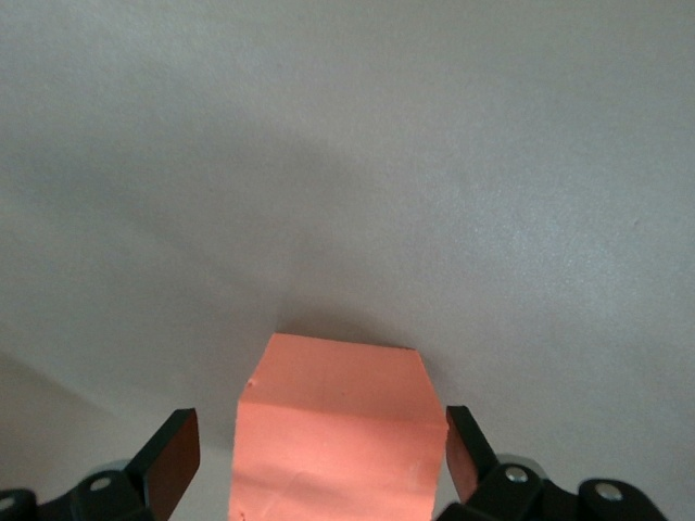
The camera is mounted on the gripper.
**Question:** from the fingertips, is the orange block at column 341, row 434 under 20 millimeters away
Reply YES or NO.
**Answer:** NO.

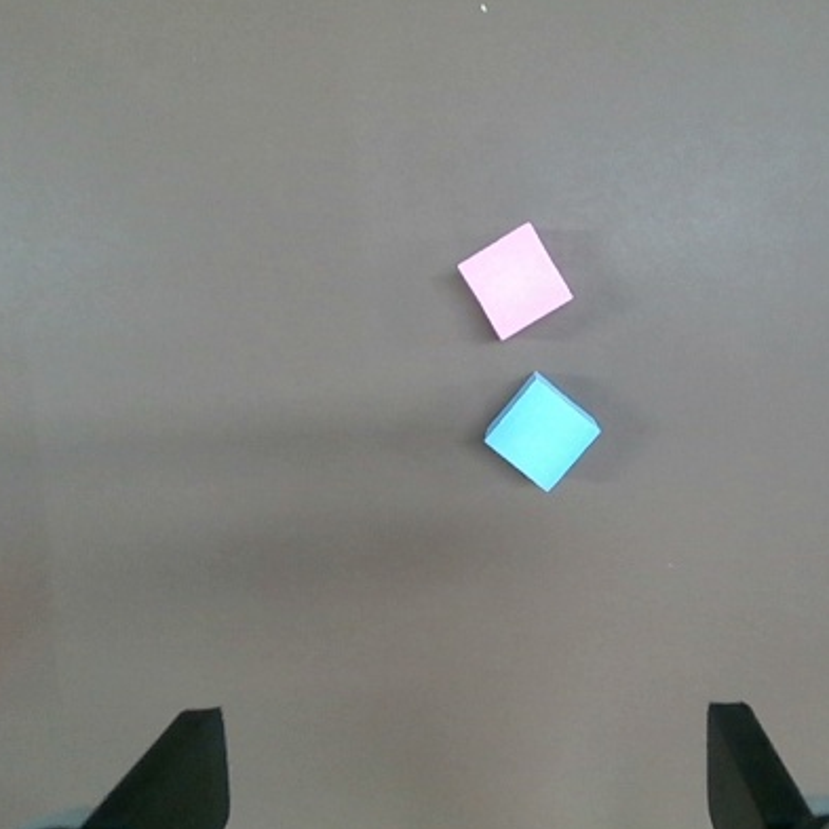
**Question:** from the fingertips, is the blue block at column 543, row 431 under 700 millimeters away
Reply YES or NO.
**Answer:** YES.

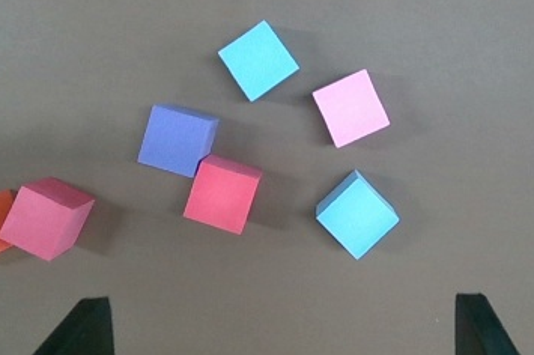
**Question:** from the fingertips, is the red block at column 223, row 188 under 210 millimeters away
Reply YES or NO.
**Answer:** NO.

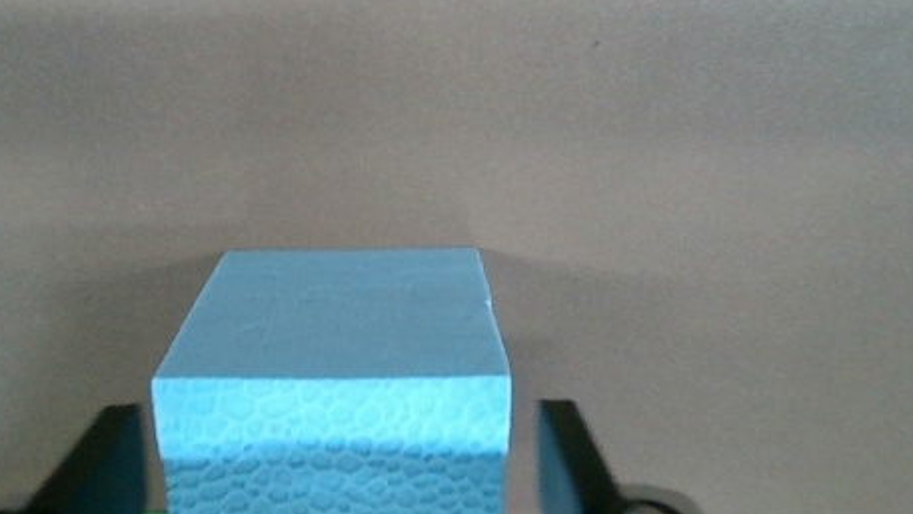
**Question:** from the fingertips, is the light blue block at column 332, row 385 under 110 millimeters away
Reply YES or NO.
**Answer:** YES.

